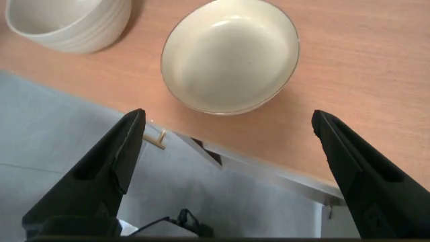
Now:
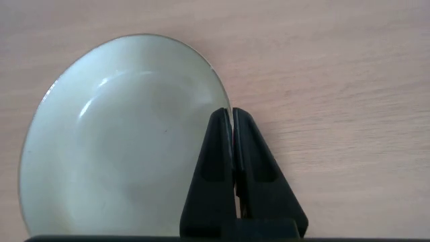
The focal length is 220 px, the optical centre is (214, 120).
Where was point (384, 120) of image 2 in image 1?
[404, 104]
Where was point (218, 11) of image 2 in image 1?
out of view
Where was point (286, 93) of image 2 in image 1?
[337, 63]
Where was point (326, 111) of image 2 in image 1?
[362, 85]
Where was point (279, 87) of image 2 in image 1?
[333, 57]
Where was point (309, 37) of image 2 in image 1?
[375, 28]
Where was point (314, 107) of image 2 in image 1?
[354, 79]
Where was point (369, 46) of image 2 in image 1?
[423, 49]
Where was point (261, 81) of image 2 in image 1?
[322, 49]
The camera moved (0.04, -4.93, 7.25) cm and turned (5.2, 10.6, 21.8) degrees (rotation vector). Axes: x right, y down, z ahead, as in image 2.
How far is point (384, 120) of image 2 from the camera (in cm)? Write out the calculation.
Match in image 1: (404, 104)
Lens distortion: small
Corrected for the turn = (404, 104) rotated by (-5.2, -10.6, -21.8) degrees = (328, 71)
Disparity in x = 328 - 384 = -56 px
Pixels from centre = 328 - 214 = 114 px
Depth = (focal length * move right - pixels from centre * move ahead) / disparity = (220 * 0.04 - 114 * 7.25) / (-56) = (8.8 - 826.5) / (-56) = -817.7 / (-56) = 14.6 cm
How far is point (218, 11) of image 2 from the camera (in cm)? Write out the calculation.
Match in image 1: out of view, so can't triangulate
Depth by eye ~ 21.1 cm
